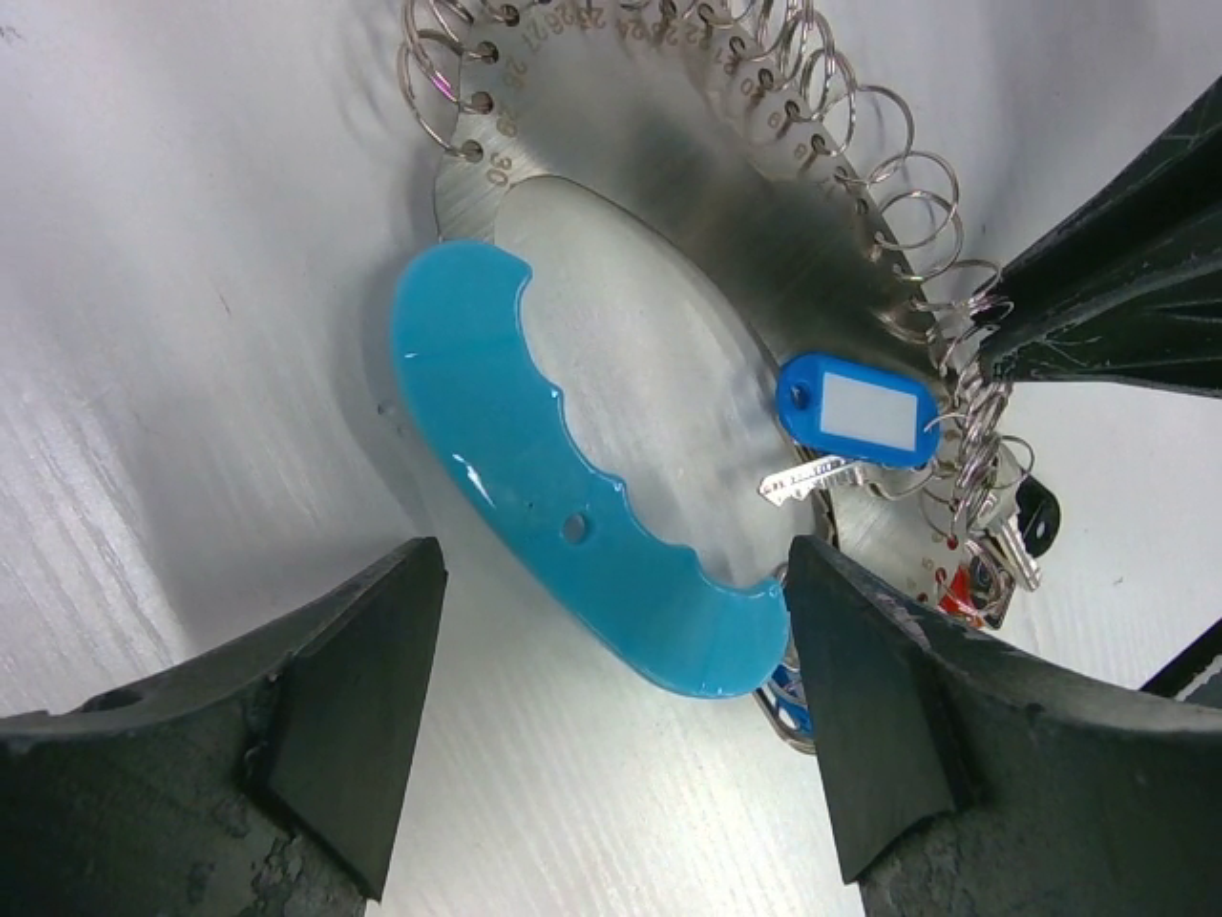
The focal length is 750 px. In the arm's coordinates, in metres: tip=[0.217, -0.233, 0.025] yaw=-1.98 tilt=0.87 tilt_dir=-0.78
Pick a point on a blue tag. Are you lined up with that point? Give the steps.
Blue tag: pixel (846, 409)
Where the gripper would land if lowered straight down: (610, 553)
Offset right in the picture: about 0.060 m
Offset up in the picture: about 0.028 m
Picture right, in the arm's axes = (cos(yaw), sin(yaw)) = (cos(-1.98), sin(-1.98)) = (-0.398, -0.917)
Picture up, in the arm's axes = (-sin(yaw), cos(yaw)) = (0.917, -0.398)
Move = offset right * picture right + offset up * picture up = 0.060 * (-0.398, -0.917) + 0.028 * (0.917, -0.398) = (0.002, -0.066) m
Goal = tip + move = (0.217, -0.233) + (0.002, -0.066) = (0.219, -0.299) m
Length of the move = sqrt(0.002^2 + (-0.066)^2) = 0.066 m
Lined up (within 0.02 m)? 0.066 >= 0.02, so no
